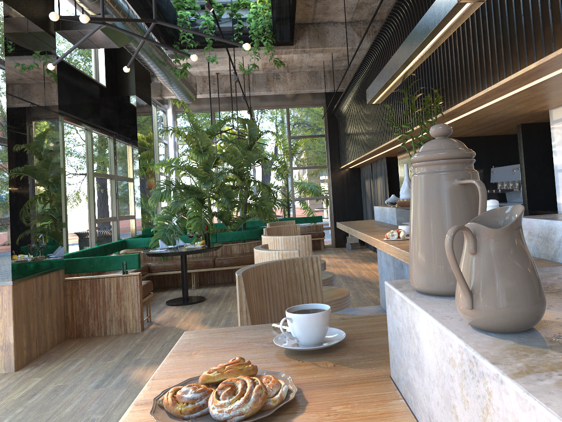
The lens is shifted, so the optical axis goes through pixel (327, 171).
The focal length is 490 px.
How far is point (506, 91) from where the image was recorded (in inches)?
142

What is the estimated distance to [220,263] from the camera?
774 cm

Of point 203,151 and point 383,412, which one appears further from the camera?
point 203,151

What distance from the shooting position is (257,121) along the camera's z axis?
12770 millimetres

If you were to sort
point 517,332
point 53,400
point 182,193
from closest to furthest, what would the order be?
point 517,332, point 53,400, point 182,193

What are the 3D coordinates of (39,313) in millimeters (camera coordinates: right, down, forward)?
(-2771, 1362, 4697)

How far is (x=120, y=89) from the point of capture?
8334 millimetres

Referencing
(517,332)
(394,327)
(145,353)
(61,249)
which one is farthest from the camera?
(61,249)

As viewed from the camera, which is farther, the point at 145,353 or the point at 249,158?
the point at 249,158

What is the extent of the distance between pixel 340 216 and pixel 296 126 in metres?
2.63

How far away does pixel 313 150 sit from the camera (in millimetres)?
12865

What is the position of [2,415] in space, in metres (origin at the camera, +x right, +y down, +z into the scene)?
(-2.21, 1.65, 3.32)

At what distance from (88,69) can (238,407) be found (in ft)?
25.2

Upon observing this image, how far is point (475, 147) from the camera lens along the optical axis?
21.9 ft

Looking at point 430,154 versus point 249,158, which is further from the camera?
point 249,158

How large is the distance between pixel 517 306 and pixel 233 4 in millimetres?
8567

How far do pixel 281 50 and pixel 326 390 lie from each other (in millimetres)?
8337

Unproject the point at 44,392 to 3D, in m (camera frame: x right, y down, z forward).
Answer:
(-2.14, 1.67, 3.70)

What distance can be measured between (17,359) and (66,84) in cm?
350

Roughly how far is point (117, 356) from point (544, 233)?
408 centimetres

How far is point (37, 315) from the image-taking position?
15.2 ft

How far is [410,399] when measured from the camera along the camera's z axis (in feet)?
2.15

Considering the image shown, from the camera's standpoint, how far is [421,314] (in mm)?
576
